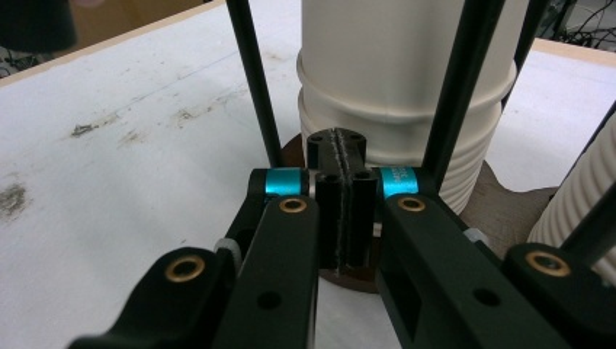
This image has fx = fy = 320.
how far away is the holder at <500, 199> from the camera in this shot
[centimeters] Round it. 14
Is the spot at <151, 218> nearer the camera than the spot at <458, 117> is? No.
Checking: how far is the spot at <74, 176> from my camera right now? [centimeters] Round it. 19
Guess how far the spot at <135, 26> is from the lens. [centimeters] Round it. 150
